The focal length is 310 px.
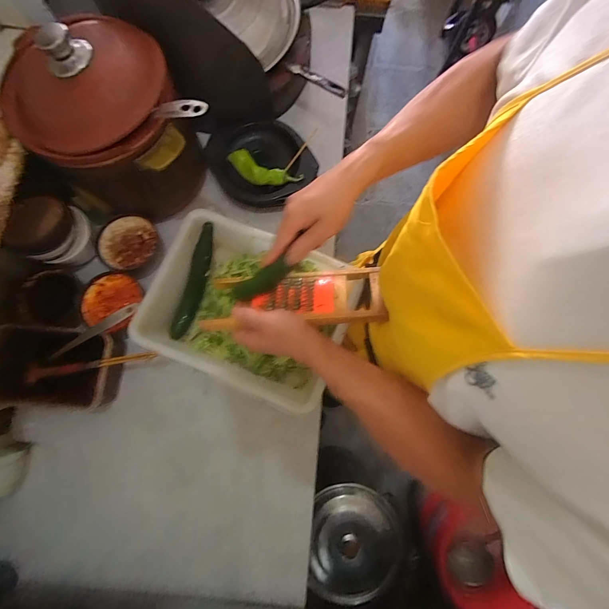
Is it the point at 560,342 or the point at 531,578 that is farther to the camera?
the point at 531,578

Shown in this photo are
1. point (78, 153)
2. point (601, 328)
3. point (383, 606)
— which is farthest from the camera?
point (383, 606)

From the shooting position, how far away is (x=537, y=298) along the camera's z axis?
0.17 metres

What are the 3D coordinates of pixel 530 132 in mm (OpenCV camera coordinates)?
(140, -107, 195)

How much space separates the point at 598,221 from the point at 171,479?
0.62 m

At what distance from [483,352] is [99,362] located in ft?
1.75

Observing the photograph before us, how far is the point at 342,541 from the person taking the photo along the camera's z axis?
2.932 feet

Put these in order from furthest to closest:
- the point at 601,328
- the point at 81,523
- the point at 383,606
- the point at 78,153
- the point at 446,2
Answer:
the point at 446,2, the point at 383,606, the point at 81,523, the point at 78,153, the point at 601,328

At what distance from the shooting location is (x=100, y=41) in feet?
1.36

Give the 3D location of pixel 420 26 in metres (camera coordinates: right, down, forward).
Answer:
(0.592, -1.418, 1.604)

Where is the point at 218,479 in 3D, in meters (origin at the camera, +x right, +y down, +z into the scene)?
(-0.147, 0.300, 0.540)

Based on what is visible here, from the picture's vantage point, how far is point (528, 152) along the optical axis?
0.632 ft

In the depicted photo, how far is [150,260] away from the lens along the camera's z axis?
0.59m

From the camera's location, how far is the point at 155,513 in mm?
508

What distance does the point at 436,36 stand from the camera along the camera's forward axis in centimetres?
157.4

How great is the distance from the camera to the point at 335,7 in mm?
756

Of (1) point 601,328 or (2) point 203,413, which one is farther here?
(2) point 203,413

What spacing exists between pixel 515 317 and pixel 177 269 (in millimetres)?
502

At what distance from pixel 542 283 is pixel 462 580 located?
52.22 inches

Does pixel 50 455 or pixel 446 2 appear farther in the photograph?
pixel 446 2

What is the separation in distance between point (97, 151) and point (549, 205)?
20.07 inches

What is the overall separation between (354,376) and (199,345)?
0.32m

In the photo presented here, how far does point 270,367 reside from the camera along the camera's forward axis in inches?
21.91
